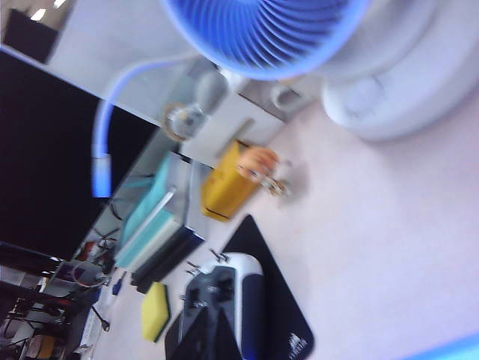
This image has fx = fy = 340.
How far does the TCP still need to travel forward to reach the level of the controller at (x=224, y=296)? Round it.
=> 10 in
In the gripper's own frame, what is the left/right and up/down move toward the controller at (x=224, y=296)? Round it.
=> left 1 in; down 11 in
